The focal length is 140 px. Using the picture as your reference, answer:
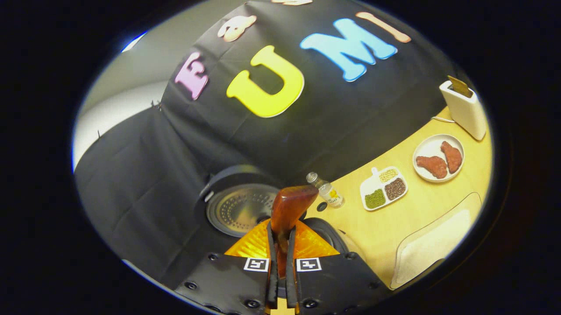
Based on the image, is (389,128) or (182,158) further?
(182,158)

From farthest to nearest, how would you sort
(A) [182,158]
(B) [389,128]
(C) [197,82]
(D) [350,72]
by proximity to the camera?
(A) [182,158] → (C) [197,82] → (B) [389,128] → (D) [350,72]

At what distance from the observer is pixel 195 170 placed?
2.750ft

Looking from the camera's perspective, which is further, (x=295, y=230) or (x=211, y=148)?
(x=211, y=148)

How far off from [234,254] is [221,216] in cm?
23.9

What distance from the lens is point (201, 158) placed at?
0.875 metres

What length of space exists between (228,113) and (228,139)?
166mm

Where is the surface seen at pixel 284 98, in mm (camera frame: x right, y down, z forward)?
(5, -300, 546)

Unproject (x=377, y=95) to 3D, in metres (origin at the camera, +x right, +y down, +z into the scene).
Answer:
(0.389, -0.306, 0.416)

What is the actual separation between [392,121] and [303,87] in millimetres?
421

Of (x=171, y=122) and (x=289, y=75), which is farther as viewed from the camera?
(x=171, y=122)

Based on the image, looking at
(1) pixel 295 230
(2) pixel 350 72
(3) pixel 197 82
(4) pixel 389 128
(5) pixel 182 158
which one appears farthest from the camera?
(5) pixel 182 158

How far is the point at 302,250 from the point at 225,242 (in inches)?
33.32

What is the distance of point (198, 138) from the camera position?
816 millimetres

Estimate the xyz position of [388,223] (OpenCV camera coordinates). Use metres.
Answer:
(0.309, 0.210, 0.278)

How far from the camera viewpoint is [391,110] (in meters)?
0.427

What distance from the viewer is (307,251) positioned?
78 millimetres

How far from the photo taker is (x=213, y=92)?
624mm

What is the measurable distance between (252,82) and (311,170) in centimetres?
57.3

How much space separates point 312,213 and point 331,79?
682 mm

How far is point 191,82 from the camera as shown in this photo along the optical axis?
628 mm

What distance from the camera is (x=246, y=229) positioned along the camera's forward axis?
309 millimetres

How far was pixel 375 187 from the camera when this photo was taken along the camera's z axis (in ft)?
1.403
